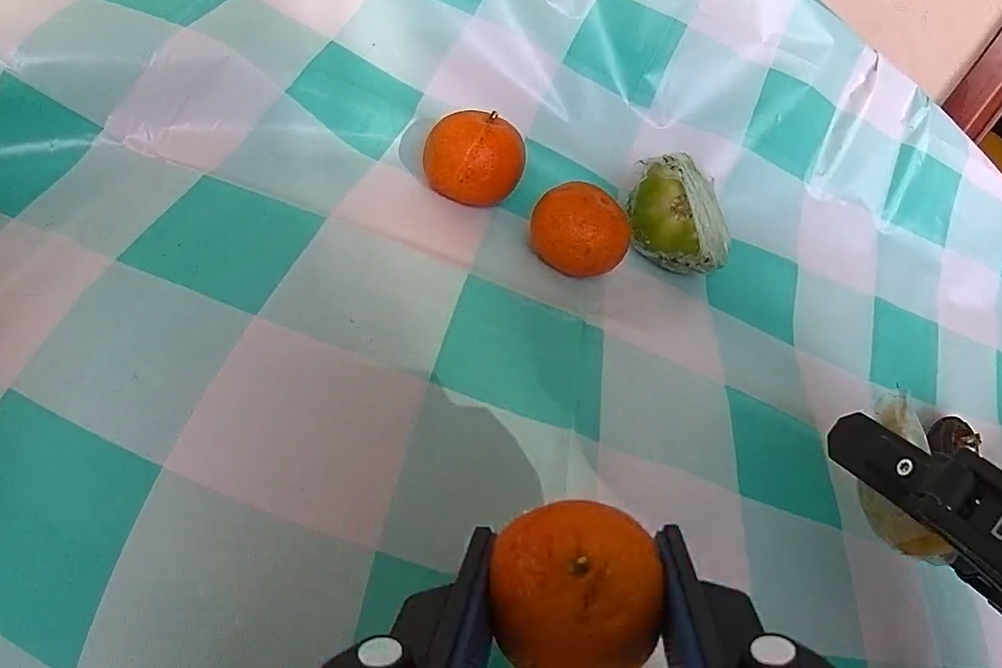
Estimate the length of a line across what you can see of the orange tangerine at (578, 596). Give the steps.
Real span ~ 3.2 cm
Endpoints: (490, 596), (664, 596)
Apparent span = 664 - 490 = 174 px
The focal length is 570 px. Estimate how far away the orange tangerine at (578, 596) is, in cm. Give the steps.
Depth = focal length * real span / apparent span = 570 * 3.2 / 174 = 10.5 cm
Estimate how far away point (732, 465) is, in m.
0.207
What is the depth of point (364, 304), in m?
0.173
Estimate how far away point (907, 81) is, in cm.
28.9
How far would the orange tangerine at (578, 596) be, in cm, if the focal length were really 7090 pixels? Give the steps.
Depth = focal length * real span / apparent span = 7090 * 3.2 / 174 = 130.4 cm
